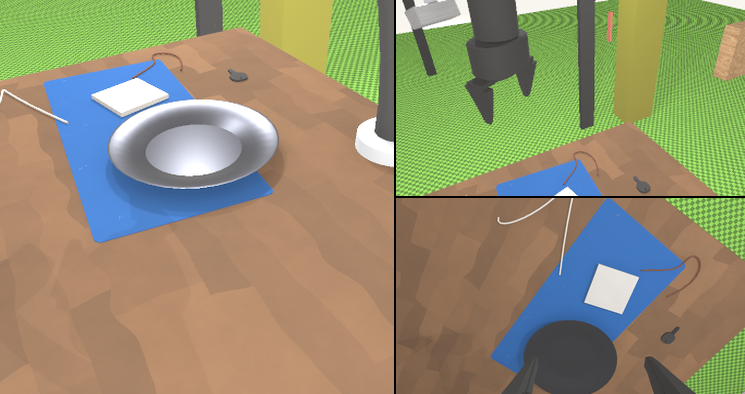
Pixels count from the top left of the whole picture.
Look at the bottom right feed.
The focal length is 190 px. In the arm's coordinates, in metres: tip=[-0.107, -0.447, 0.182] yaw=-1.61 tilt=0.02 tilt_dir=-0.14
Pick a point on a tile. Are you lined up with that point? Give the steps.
Tile: pixel (610, 289)
Where the gripper would land: (580, 271)
Gap right in the image ~ 0.063 m
Gap up in the image ~ -0.036 m
Image right, in the arm's axes = (cos(yaw), sin(yaw)) = (cos(-1.61), sin(-1.61)) = (-0.039, -0.999)
Image up, in the arm's axes = (-sin(yaw), cos(yaw)) = (0.999, -0.039)
Move = gap right * image right + gap up * image up = 0.063 * (-0.039, -0.999) + (-0.036) * (0.999, -0.039) = (-0.038, -0.062) m
Target = tip + move = (-0.107, -0.447) + (-0.038, -0.062) = (-0.145, -0.509) m
Distance to move = sqrt((-0.038)**2 + (-0.062)**2) = 0.073 m
Lined up (within 0.02 m)? 0.073 >= 0.02, so no
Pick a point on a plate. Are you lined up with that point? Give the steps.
Plate: pixel (571, 357)
Where the gripper would land: (580, 271)
Gap right in the image ~ -0.019 m
Gap up in the image ~ -0.208 m
Image right, in the arm's axes = (cos(yaw), sin(yaw)) = (cos(-1.61), sin(-1.61)) = (-0.039, -0.999)
Image up, in the arm's axes = (-sin(yaw), cos(yaw)) = (0.999, -0.039)
Move = gap right * image right + gap up * image up = -0.019 * (-0.039, -0.999) + (-0.208) * (0.999, -0.039) = (-0.207, 0.027) m
Target = tip + move = (-0.107, -0.447) + (-0.207, 0.027) = (-0.314, -0.420) m
Distance to move = sqrt((-0.207)**2 + 0.027**2) = 0.209 m
Lined up (within 0.02 m)? 0.209 >= 0.02, so no
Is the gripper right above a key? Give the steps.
Key: pixel (669, 336)
Where the gripper would land: (580, 271)
Gap right in the image ~ 0.201 m
Gap up in the image ~ -0.150 m
Image right, in the arm's axes = (cos(yaw), sin(yaw)) = (cos(-1.61), sin(-1.61)) = (-0.039, -0.999)
Image up, in the arm's axes = (-sin(yaw), cos(yaw)) = (0.999, -0.039)
Move = gap right * image right + gap up * image up = 0.201 * (-0.039, -0.999) + (-0.150) * (0.999, -0.039) = (-0.158, -0.195) m
Target = tip + move = (-0.107, -0.447) + (-0.158, -0.195) = (-0.265, -0.642) m
Distance to move = sqrt((-0.158)**2 + (-0.195)**2) = 0.251 m
Lined up (within 0.02 m)? 0.251 >= 0.02, so no
